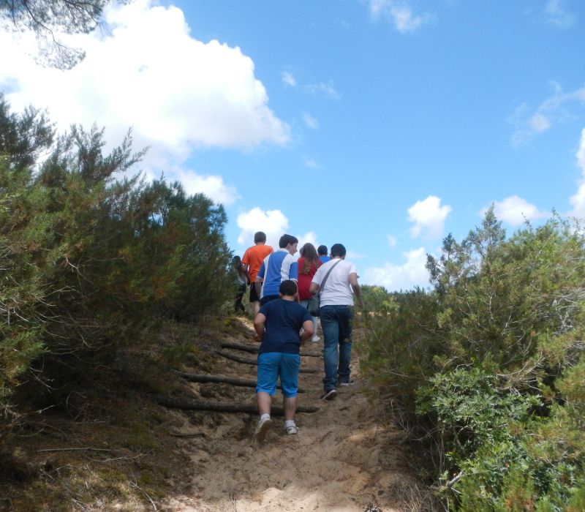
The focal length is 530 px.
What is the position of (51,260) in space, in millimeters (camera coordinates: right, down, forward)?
(-1829, 31, 4055)

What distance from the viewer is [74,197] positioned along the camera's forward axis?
16.3 feet

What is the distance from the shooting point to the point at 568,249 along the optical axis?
5.18m

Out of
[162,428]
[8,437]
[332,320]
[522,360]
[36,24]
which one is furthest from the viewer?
[36,24]

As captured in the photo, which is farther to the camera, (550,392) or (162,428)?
(162,428)

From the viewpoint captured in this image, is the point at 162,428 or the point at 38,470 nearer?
the point at 38,470

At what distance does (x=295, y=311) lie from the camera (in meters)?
5.93

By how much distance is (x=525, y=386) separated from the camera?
442cm

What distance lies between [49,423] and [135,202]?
103 inches

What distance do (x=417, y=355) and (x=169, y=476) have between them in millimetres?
2458

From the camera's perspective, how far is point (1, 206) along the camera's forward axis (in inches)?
151

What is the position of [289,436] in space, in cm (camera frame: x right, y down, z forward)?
(-3, 194, 575)

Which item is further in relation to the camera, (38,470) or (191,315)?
(191,315)

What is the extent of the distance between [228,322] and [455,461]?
22.6 feet

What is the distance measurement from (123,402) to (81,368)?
0.83 metres

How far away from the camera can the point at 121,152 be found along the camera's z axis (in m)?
7.61

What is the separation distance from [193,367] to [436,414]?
3988mm

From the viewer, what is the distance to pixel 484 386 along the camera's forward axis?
4.41 metres

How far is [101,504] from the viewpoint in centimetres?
389

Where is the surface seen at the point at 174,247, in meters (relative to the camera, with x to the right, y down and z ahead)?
(-1.30, -0.09, 5.89)

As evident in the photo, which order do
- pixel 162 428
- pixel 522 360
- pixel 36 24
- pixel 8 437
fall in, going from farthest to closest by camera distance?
pixel 36 24 → pixel 162 428 → pixel 522 360 → pixel 8 437

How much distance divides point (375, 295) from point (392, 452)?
2.33m

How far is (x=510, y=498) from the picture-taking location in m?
3.36
